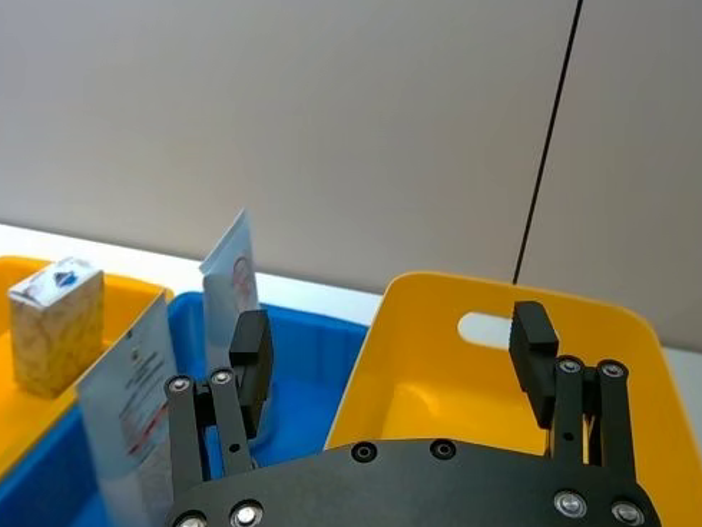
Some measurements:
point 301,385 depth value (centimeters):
48.8
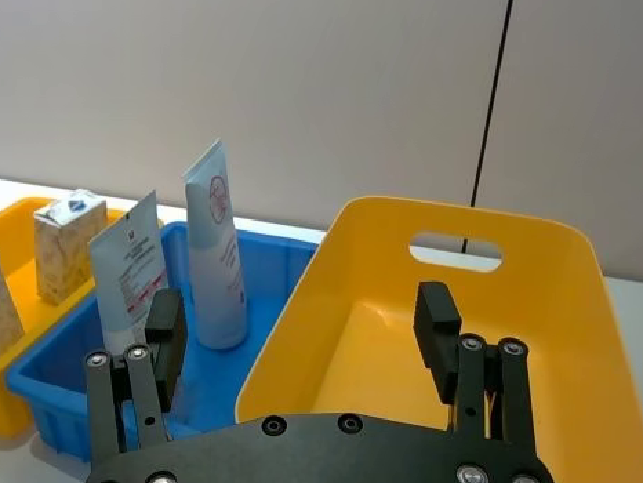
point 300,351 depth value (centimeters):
38.5
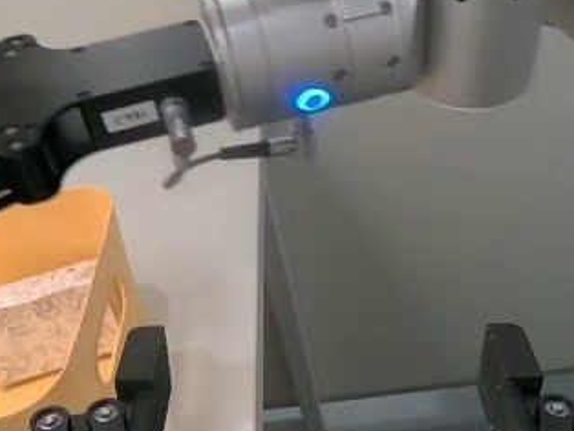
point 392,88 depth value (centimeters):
30.0
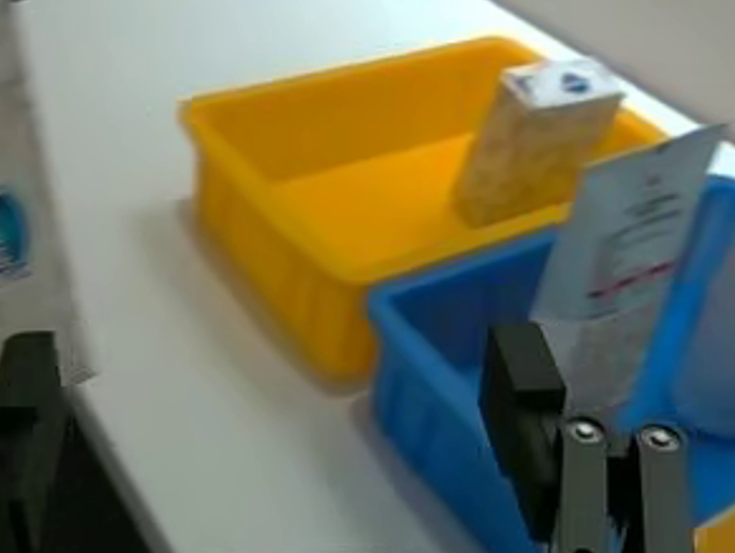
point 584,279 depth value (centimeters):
36.1
